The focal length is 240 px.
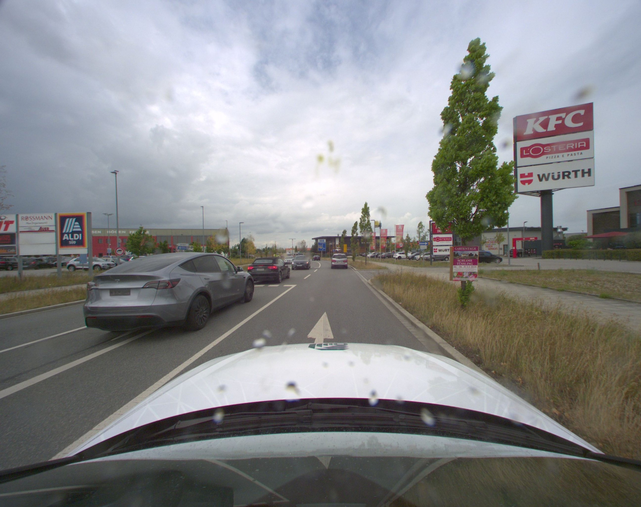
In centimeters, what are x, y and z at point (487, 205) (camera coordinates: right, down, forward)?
(355, -100, 525)

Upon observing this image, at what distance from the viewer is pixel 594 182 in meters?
30.4

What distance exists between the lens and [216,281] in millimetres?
5730

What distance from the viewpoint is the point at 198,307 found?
496 cm

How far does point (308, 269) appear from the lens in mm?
24199

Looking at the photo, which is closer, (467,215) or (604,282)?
(467,215)

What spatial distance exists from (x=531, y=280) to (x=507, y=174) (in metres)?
7.56

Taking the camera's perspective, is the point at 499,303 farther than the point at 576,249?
No

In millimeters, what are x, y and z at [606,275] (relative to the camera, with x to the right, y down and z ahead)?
(14869, 1245, 12692)

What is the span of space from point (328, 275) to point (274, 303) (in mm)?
9816

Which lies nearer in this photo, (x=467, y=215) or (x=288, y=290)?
(x=467, y=215)

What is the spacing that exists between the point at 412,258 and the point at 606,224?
28362mm

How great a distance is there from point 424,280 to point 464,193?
549cm

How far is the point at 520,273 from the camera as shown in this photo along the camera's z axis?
14044 millimetres

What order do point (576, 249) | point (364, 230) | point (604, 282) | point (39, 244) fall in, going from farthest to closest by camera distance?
point (576, 249) > point (364, 230) > point (39, 244) > point (604, 282)

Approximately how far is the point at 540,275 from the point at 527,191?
89.6 ft

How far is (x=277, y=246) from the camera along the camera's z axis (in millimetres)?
66493

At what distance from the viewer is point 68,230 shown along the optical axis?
16.2 m

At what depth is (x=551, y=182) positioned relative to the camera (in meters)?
31.8

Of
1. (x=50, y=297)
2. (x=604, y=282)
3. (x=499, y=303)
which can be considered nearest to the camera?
(x=499, y=303)

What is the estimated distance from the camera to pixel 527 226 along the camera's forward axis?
165 feet

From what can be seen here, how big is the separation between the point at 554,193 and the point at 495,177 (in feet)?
129

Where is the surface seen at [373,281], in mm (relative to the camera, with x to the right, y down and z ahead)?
(2460, 1475, 12265)
